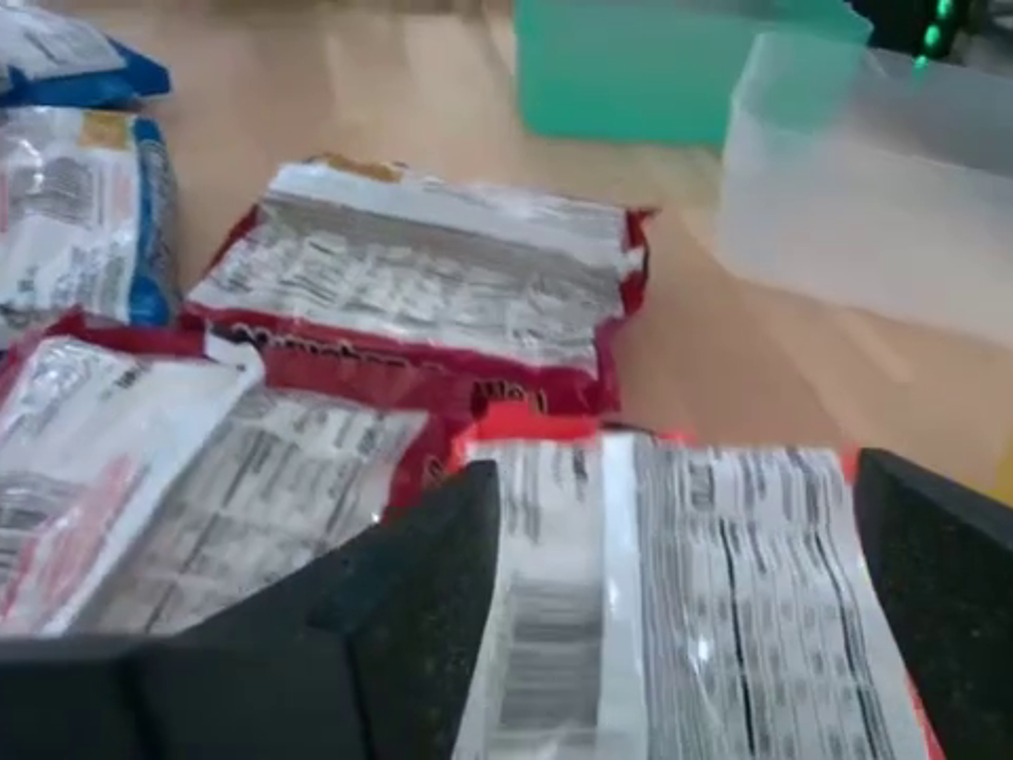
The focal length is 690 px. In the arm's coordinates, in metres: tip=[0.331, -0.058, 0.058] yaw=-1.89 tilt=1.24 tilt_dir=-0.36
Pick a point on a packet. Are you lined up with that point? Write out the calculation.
Packet: at (393, 267)
Going straight down, the gripper lands at: (635, 648)
Gap right in the picture ≈ -0.077 m
Gap up in the picture ≈ 0.120 m
Picture right, in the arm's axes = (cos(yaw), sin(yaw)) = (cos(-1.89), sin(-1.89)) = (-0.314, -0.949)
Picture up, in the arm's axes = (-sin(yaw), cos(yaw)) = (0.949, -0.314)
Move = gap right * picture right + gap up * picture up = -0.077 * (-0.314, -0.949) + 0.120 * (0.949, -0.314) = (0.138, 0.035) m
Target = tip + move = (0.331, -0.058) + (0.138, 0.035) = (0.469, -0.023) m
Length of the move = sqrt(0.138^2 + 0.035^2) = 0.142 m
Lined up (within 0.02 m)? 0.142 >= 0.02, so no
